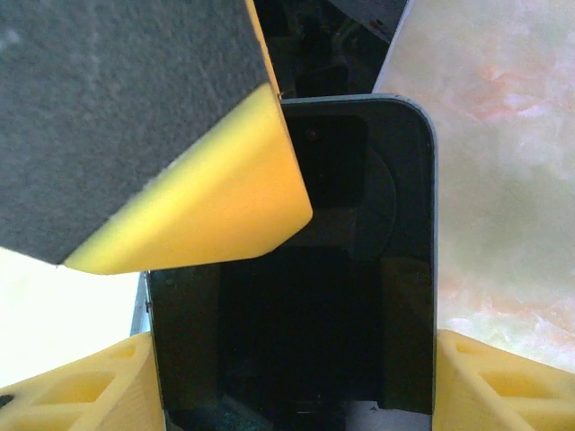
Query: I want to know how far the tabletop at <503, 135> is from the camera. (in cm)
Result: 16.9
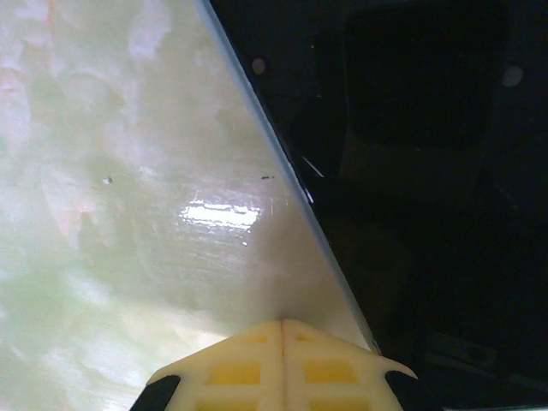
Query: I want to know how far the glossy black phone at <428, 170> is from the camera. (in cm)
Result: 6.9
